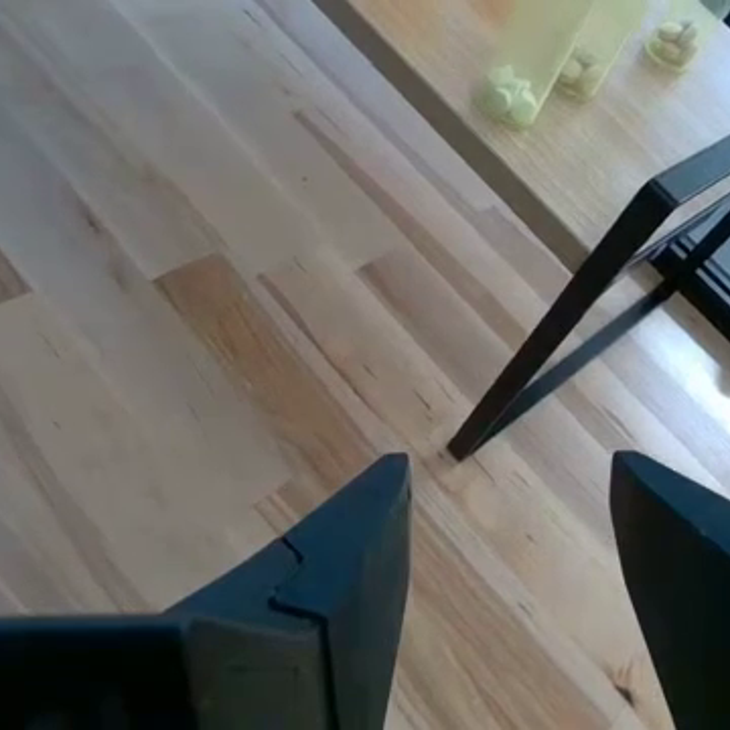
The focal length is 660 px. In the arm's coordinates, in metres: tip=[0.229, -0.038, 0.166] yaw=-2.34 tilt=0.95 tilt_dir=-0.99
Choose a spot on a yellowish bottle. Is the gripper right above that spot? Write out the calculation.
Yellowish bottle: pixel (678, 33)
Where the gripper would land: (345, 650)
Gap right in the picture: about 0.092 m
Gap up in the picture: about 0.221 m
Picture right, in the arm's axes = (cos(yaw), sin(yaw)) = (cos(-2.34), sin(-2.34)) = (-0.696, -0.718)
Picture up, in the arm's axes = (-sin(yaw), cos(yaw)) = (0.718, -0.696)
Move = gap right * picture right + gap up * picture up = 0.092 * (-0.696, -0.718) + 0.221 * (0.718, -0.696) = (0.095, -0.220) m
New position = tip + move = (0.229, -0.038) + (0.095, -0.220) = (0.324, -0.258) m
Distance to move = sqrt(0.095^2 + (-0.220)^2) = 0.240 m
Lined up (within 0.02 m)? 0.240 >= 0.02, so no
